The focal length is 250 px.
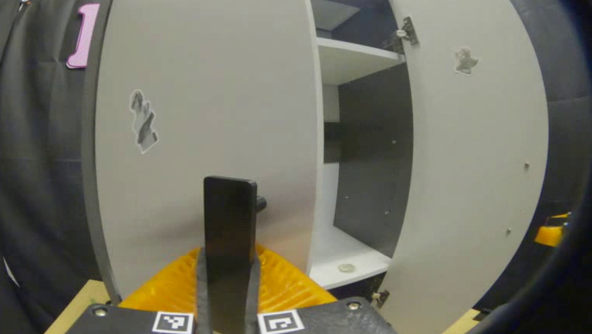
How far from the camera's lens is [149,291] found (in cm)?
8.0

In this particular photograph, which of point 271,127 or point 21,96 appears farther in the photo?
point 21,96

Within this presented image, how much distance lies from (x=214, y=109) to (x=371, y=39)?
0.715 ft

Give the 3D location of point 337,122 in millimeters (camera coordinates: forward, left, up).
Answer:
(322, -57, 64)

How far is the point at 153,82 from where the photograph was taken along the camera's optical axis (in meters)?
0.12

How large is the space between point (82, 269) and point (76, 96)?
0.34 meters

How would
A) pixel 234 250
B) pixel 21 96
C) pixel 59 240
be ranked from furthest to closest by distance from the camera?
pixel 59 240 > pixel 21 96 > pixel 234 250

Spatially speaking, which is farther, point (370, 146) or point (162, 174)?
point (370, 146)

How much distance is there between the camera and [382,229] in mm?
270

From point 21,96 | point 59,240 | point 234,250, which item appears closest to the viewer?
point 234,250

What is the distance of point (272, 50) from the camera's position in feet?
0.38

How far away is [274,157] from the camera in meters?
0.12

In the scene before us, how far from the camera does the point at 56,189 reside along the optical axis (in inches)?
9.28

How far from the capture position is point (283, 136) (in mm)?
122

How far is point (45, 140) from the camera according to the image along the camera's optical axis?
0.21 m

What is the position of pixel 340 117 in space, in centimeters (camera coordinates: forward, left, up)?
(32.1, -6.2, 7.2)

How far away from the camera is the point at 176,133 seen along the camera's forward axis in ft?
0.42

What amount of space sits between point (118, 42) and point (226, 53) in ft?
0.29

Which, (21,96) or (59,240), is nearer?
(21,96)

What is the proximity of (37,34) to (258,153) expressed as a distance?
42.6 cm

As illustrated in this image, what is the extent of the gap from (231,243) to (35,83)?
0.39m

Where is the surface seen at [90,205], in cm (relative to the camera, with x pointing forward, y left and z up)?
(12.8, 13.9, -3.8)

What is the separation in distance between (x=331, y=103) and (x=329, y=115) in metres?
0.02
